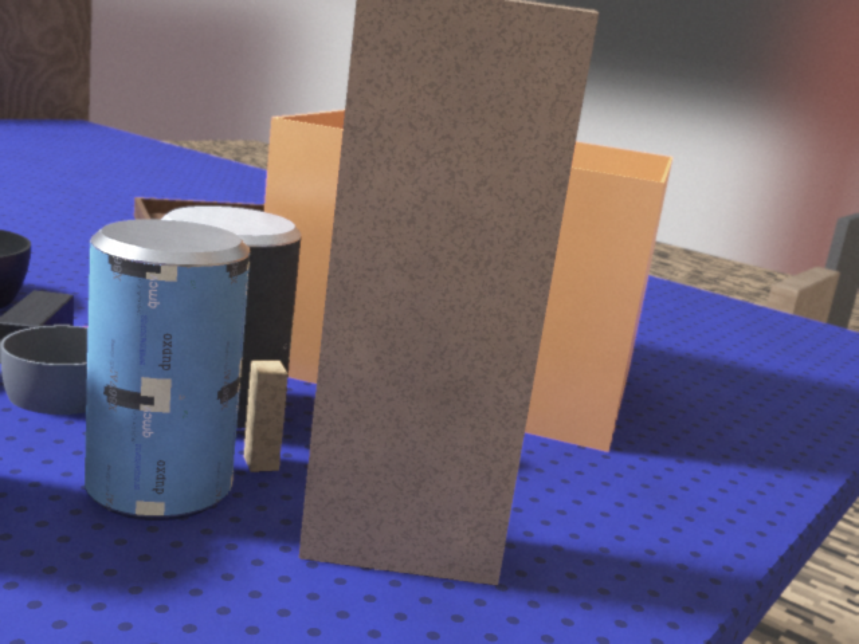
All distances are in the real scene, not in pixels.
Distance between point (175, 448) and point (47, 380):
5.1 inches
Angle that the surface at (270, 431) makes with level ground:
90°
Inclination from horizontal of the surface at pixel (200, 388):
90°
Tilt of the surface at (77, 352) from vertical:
6°
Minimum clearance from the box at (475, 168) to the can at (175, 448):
1.6 inches
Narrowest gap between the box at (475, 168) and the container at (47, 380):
5.9 inches
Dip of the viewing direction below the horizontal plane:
17°
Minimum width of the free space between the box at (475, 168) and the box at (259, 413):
1.7 inches
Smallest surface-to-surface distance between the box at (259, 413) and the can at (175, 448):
0.5 inches
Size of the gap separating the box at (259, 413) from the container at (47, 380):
3.6 inches
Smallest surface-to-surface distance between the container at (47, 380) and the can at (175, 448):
2.3 inches
